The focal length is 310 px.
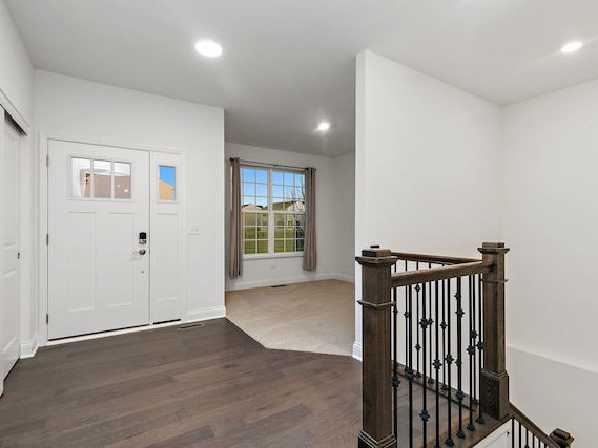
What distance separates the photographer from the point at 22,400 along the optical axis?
2035 mm

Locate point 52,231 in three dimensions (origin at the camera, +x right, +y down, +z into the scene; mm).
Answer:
(-2395, 72, 3012)

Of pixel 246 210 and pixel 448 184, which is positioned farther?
pixel 246 210

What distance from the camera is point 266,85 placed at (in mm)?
3372

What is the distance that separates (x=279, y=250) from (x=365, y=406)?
4933mm

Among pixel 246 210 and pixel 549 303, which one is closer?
pixel 549 303

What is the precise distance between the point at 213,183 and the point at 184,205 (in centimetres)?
46

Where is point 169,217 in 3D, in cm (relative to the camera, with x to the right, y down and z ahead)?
(-150, -7, 360)

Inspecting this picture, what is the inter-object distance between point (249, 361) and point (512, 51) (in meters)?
3.54

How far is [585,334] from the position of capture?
3.30m

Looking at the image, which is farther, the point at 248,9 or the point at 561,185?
the point at 561,185

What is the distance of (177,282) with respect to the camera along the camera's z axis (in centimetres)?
364

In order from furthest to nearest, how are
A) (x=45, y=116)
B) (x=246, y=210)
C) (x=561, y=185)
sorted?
(x=246, y=210)
(x=561, y=185)
(x=45, y=116)

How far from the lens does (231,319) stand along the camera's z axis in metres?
3.83

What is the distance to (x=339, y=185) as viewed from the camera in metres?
6.76

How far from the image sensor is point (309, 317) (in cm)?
394

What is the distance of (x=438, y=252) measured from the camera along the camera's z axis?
128 inches

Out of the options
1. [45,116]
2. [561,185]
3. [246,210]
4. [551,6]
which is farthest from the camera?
[246,210]

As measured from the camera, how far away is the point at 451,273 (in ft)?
5.58

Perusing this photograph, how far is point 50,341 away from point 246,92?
3.24 m

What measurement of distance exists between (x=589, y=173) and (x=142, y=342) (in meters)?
4.99

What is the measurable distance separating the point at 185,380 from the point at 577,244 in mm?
4174

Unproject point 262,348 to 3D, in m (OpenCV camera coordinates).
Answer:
(-0.35, 1.18, 2.92)
